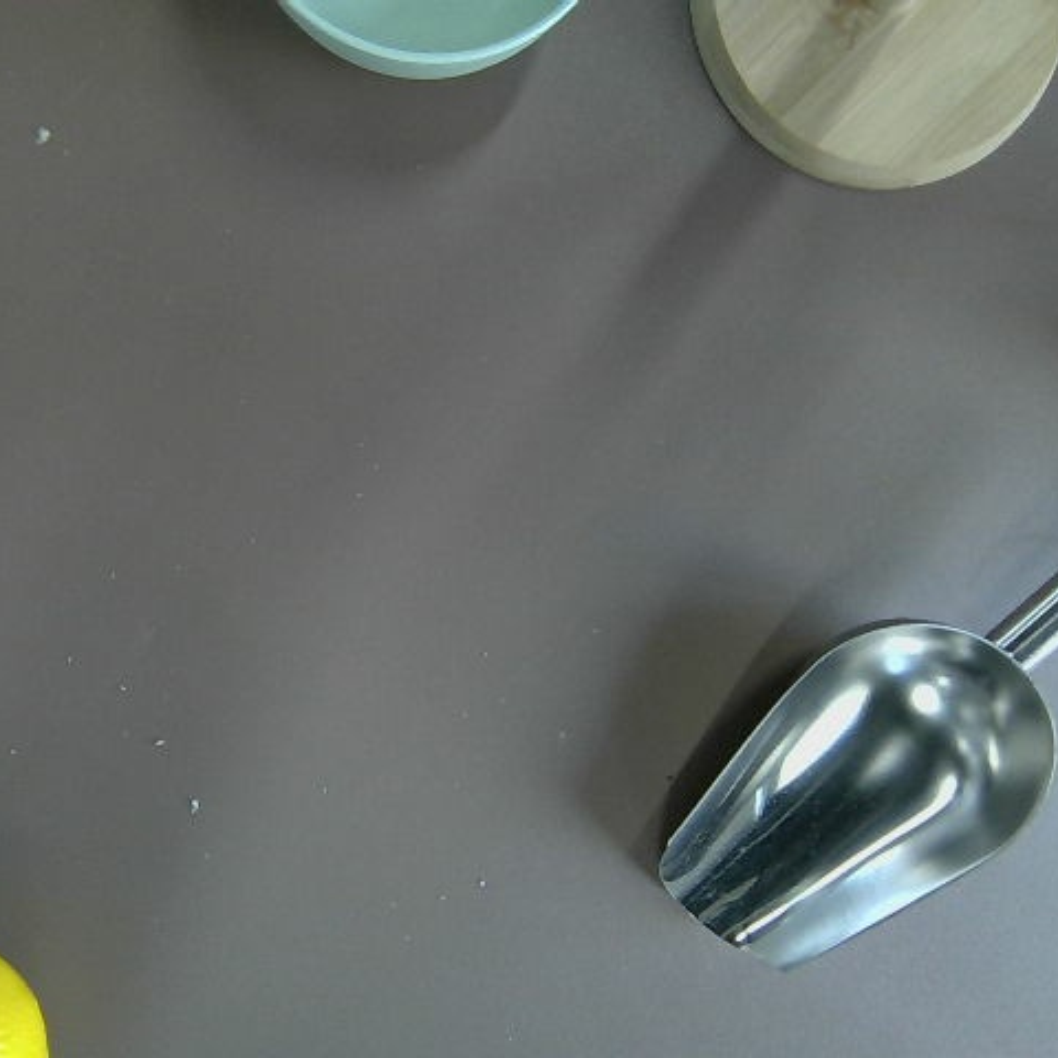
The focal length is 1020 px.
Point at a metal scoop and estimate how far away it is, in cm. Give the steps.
Pixel: (862, 783)
Edges: (826, 652), (1009, 836)
Apparent span = √((1009 - 826)² + (836 - 652)²) = 260 px
Actual span ≈ 9.5 cm
Depth = focal length × actual span / apparent span = 1020 × 9.5 / 260 = 37.3 cm
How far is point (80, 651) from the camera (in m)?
0.381
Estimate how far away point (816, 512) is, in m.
0.397
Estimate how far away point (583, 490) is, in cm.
39.2
